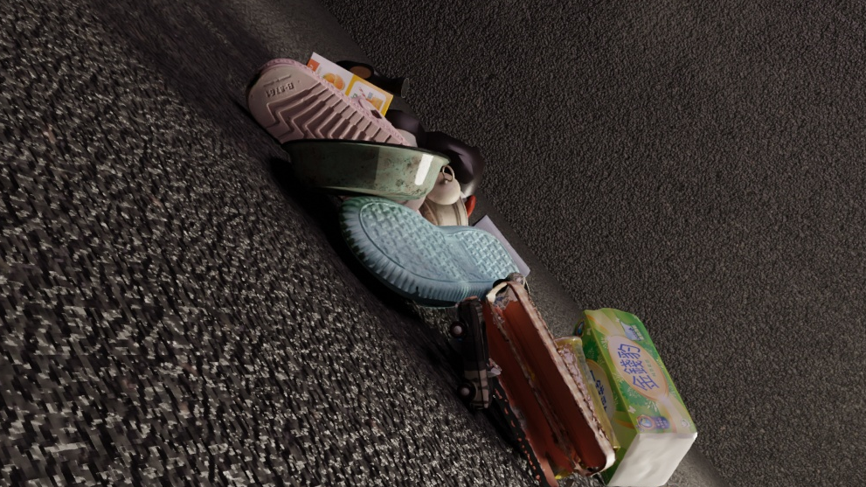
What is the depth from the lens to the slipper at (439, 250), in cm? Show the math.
Opposite edges: (340, 214), (518, 271)
Real size across the line of sight: about 18.5 cm
Apparent size = sqrt((518 - 340)^2 + (271 - 214)^2) = 187 px
Focal length: about 800 px
Depth = focal length * real size / apparent size = 800 * 18.5 / 187 = 79.1 cm
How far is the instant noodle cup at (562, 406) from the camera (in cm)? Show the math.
Opposite edges: (545, 330), (602, 470)
Real size across the line of sight: about 14.3 cm
Apparent size = sqrt((602 - 545)^2 + (470 - 330)^2) = 151 px
Depth = focal length * real size / apparent size = 800 * 14.3 / 151 = 75.8 cm
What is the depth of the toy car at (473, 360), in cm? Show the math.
Opposite edges: (465, 299), (482, 409)
Real size across the line of sight: about 9.6 cm
Apparent size = sqrt((482 - 465)^2 + (409 - 299)^2) = 111 px
Depth = focal length * real size / apparent size = 800 * 9.6 / 111 = 69.2 cm
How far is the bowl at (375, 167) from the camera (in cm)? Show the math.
Opposite edges: (282, 144), (446, 165)
Real size across the line of sight: about 15.3 cm
Apparent size = sqrt((446 - 282)^2 + (165 - 144)^2) = 165 px
Depth = focal length * real size / apparent size = 800 * 15.3 / 165 = 74.2 cm
